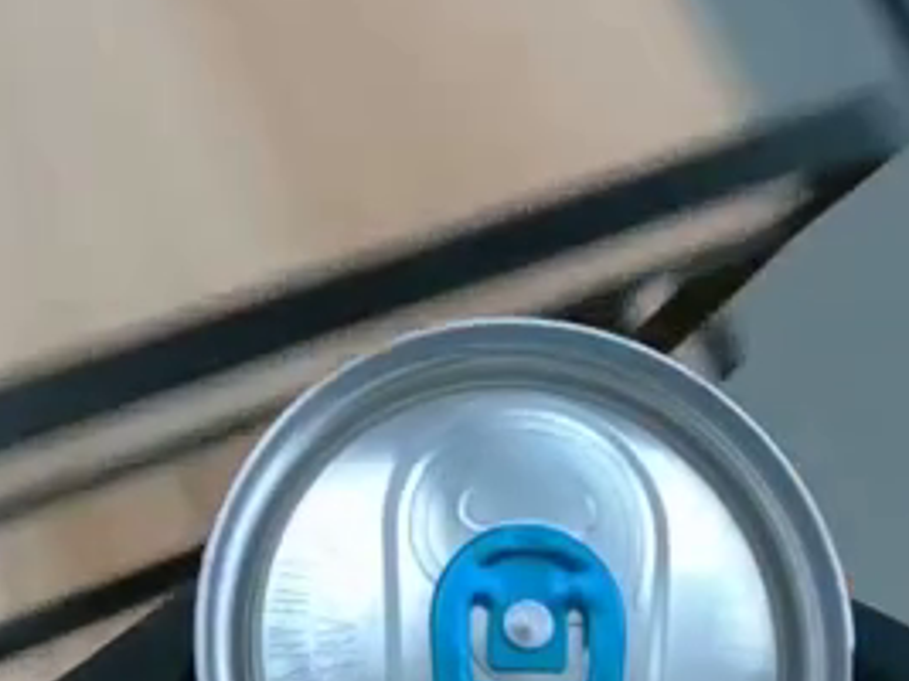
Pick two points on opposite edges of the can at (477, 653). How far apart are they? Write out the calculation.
Actual size ~ 5.0 cm
Endpoints: (199, 653), (849, 653)
Size in pixels = 849 - 199 = 650 px
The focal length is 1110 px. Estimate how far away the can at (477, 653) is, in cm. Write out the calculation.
Distance = focal length * actual size / size in pixels = 1110 * 5.0 / 650 = 8.5 cm
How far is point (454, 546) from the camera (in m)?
0.089
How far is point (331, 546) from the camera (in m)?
0.089
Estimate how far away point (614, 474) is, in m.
0.091
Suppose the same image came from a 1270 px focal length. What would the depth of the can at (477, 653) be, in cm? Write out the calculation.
Distance = focal length * actual size / size in pixels = 1270 * 5.0 / 650 = 9.8 cm
